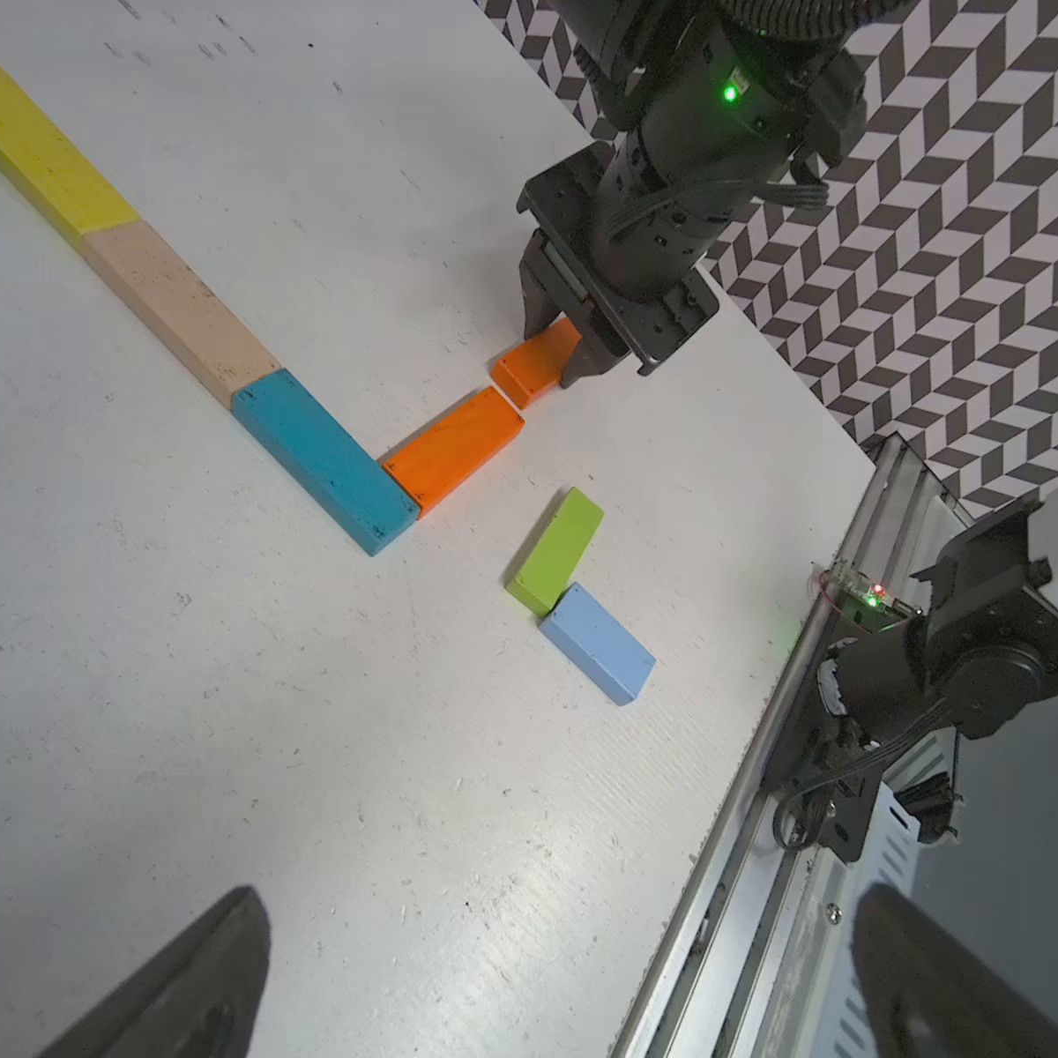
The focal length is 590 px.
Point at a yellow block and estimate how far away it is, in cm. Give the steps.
Location: (22, 141)
Opposite edges: (4, 174), (56, 126)
Apparent span = √((56 - 4)² + (174 - 126)²) = 71 px
True span ≈ 3.2 cm
Distance = focal length × true span / apparent span = 590 × 3.2 / 71 = 26.6 cm
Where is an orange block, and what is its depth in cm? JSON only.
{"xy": [475, 431], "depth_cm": 32.8}
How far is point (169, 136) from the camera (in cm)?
32.1
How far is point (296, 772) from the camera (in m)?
0.23
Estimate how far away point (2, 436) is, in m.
0.23
